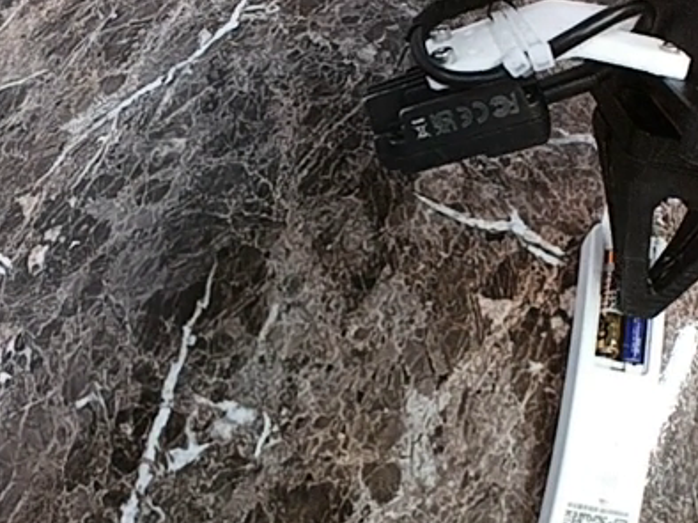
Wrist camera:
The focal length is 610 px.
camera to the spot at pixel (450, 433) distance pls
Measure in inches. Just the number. 9.2
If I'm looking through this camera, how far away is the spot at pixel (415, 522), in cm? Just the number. 22.1
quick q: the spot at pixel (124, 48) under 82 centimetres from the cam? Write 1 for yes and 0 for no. 1
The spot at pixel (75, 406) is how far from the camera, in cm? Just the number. 25.0
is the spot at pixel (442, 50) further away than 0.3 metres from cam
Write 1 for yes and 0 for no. 0
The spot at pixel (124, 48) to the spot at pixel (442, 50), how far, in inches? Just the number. 9.5
